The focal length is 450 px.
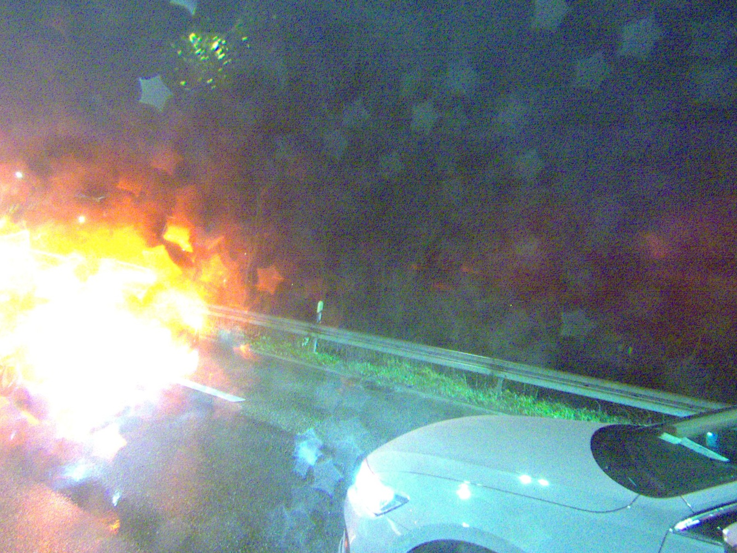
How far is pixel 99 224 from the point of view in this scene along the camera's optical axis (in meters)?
22.9

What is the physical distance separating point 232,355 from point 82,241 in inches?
680

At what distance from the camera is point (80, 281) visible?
4.26 m

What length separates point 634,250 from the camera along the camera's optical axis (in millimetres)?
14064

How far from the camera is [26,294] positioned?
4408 mm

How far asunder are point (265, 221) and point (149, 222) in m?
6.34

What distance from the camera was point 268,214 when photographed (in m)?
17.4

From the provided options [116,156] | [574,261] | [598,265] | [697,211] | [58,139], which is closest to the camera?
[697,211]

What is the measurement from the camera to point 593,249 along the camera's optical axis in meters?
24.7

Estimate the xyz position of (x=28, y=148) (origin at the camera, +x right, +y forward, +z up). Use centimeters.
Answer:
(-2449, 3154, 889)

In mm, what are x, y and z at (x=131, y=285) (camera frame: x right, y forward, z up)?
(-2569, 4763, -94)

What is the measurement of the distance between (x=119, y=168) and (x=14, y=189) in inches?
284

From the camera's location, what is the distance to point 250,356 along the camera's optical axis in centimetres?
980

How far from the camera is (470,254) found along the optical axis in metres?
13.2

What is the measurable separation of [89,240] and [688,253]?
2413 centimetres

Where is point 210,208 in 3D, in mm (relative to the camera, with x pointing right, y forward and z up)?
(-6180, 17483, 2563)

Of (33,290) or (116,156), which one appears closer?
(33,290)

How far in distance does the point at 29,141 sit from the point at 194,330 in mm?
41438

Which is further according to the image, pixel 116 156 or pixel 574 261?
pixel 116 156

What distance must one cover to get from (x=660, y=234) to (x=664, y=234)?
38 centimetres

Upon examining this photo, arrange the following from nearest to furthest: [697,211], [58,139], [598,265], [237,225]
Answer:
[697,211] < [237,225] < [598,265] < [58,139]

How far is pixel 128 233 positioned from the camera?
21.3 metres

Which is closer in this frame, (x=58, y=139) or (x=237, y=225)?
(x=237, y=225)
